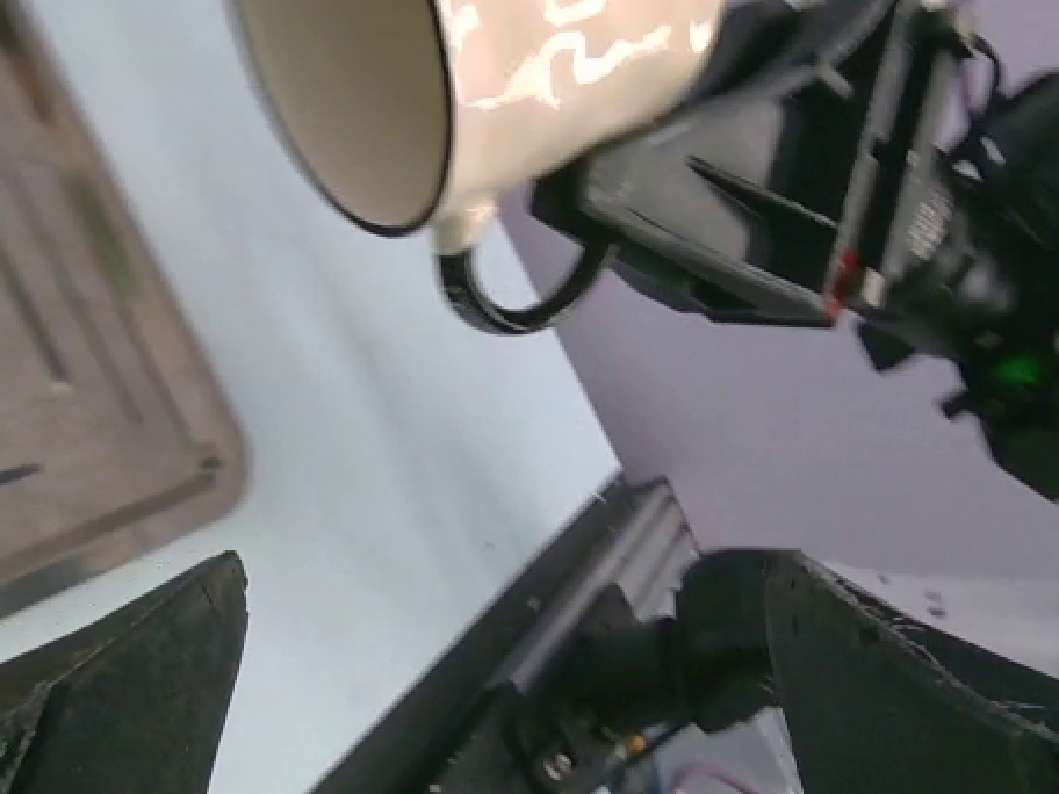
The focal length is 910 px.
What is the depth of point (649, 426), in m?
0.823
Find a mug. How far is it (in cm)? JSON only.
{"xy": [444, 49], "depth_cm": 16.3}
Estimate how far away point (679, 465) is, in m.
0.827
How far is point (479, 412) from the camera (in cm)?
58.9
